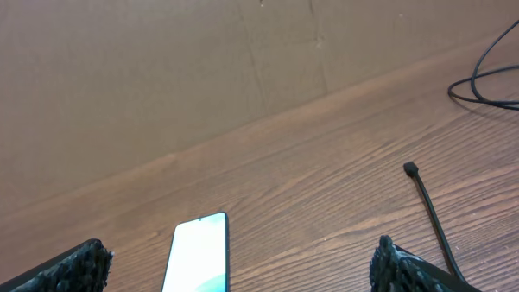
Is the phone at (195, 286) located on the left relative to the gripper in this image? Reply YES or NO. YES
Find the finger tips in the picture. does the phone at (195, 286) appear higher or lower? lower
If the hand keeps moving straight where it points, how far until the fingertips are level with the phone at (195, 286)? 13.2 centimetres
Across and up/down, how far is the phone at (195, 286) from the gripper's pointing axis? 5.0 centimetres to the left, 18.0 centimetres down
